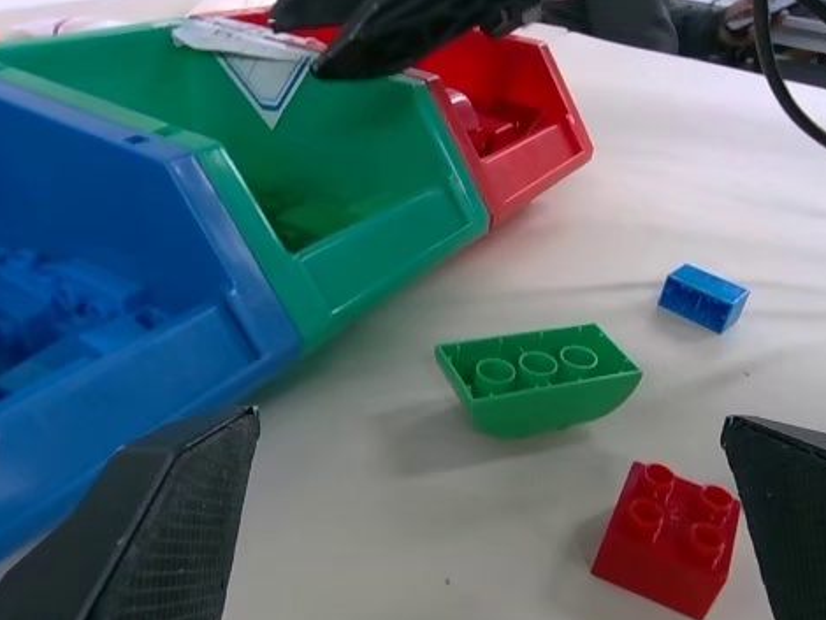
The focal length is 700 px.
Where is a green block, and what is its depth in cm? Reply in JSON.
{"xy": [533, 383], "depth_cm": 21.7}
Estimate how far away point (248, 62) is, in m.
0.298
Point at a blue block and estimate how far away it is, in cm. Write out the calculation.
Position in the image: (703, 299)
Edges: (667, 283), (741, 315)
Size in the image = sqrt((741 - 667)**2 + (315 - 283)**2) = 81 px
True size ~ 3.3 cm
Distance from the camera = focal length * true size / size in the image = 700 * 3.3 / 81 = 28.5 cm
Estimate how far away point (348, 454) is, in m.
0.212
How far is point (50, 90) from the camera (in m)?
0.218
